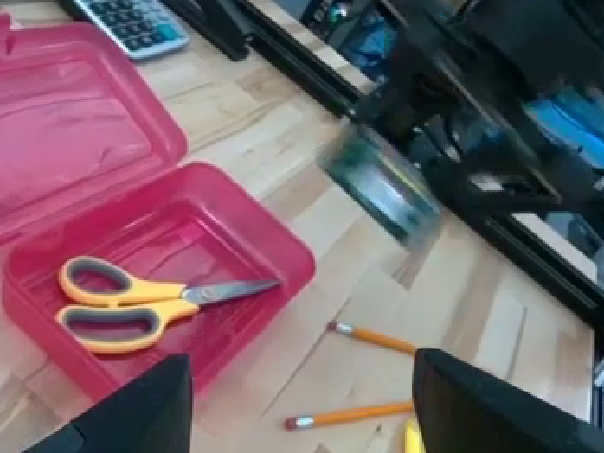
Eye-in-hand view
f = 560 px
Hauling the orange pencil @ (x=355, y=414) over to the yellow-handled scissors @ (x=147, y=301), which side of the orange pencil @ (x=355, y=414) is the leading side, left or right? Answer in JSON.
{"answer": "left"}

Looking from the camera, where would a wedge on the orange pencil @ (x=355, y=414) stop it from drifting sideways into the yellow-handled scissors @ (x=147, y=301), left or right? Answer in JSON.
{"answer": "left"}

